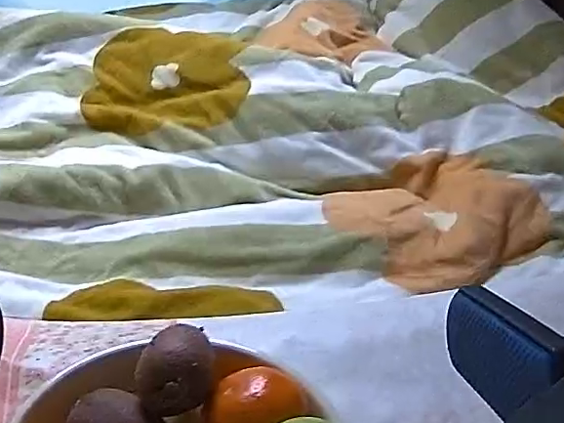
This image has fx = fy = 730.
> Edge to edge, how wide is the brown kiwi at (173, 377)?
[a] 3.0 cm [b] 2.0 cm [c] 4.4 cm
[c]
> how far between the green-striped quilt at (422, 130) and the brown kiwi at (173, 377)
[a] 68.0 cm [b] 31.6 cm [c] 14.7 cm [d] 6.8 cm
[a]
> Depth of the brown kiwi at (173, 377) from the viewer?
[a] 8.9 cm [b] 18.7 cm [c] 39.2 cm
[c]
